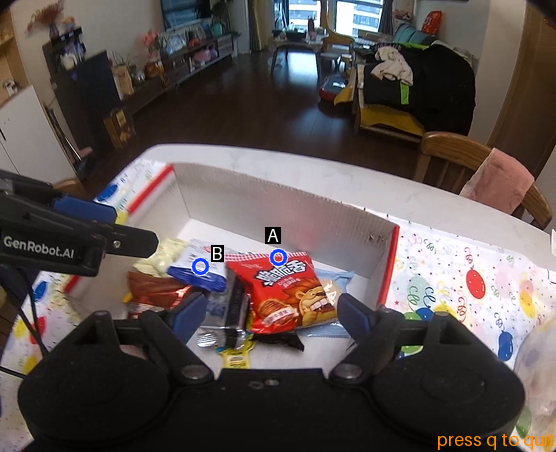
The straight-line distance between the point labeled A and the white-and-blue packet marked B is 91 mm.
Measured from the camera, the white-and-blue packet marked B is 262 mm away.
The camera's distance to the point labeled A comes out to 299 mm.
